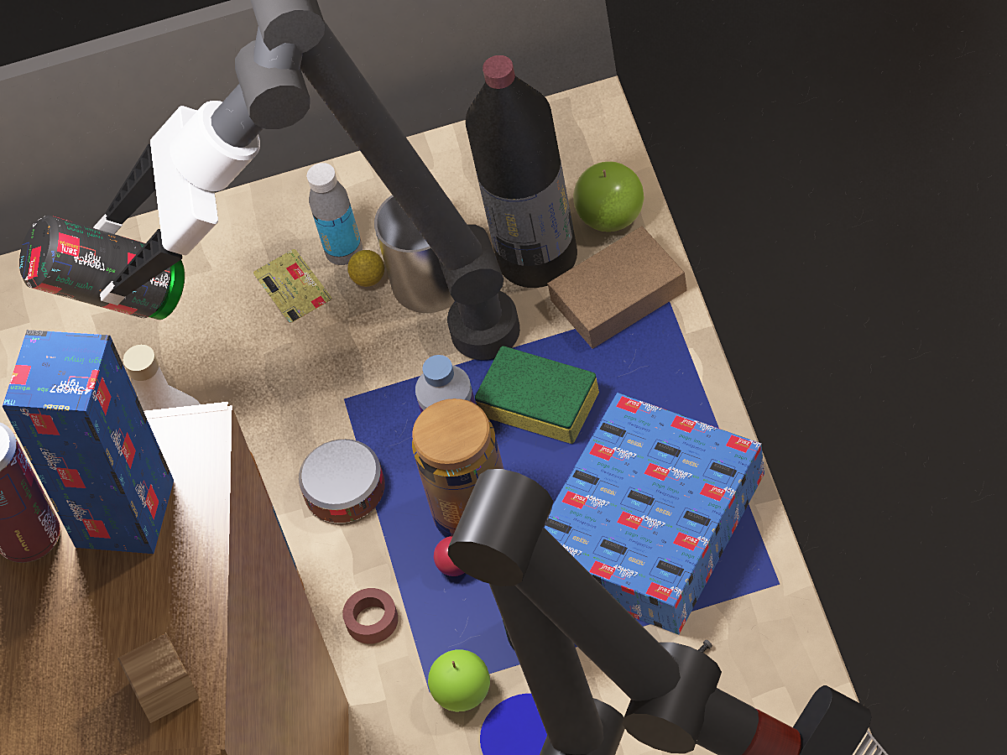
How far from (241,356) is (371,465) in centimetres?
23.3

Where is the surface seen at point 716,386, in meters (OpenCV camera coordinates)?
(0.220, 0.009, 2.809)

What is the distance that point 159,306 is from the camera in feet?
8.683

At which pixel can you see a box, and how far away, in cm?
(617, 287), 285.5 cm

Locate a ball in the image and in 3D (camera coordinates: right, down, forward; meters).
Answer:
[366, 268], at (-0.147, -0.117, 2.913)

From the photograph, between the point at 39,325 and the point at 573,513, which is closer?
the point at 573,513

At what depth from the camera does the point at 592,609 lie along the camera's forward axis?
84.86 inches

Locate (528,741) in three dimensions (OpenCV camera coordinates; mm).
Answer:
(24, 349, 2603)

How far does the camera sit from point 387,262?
9.406ft

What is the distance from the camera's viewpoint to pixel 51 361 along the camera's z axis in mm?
2019

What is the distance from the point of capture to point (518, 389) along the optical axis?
2.798 meters

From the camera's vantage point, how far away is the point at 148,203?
123.33 inches

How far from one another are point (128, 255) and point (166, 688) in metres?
0.679

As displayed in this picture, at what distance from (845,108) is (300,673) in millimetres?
1937

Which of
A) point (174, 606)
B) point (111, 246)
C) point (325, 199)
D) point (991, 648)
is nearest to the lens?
point (174, 606)

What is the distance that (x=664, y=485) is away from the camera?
2.681 meters

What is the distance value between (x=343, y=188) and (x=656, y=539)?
0.542 m

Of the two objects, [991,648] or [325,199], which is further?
[991,648]

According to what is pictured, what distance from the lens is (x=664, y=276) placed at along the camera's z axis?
112.40 inches
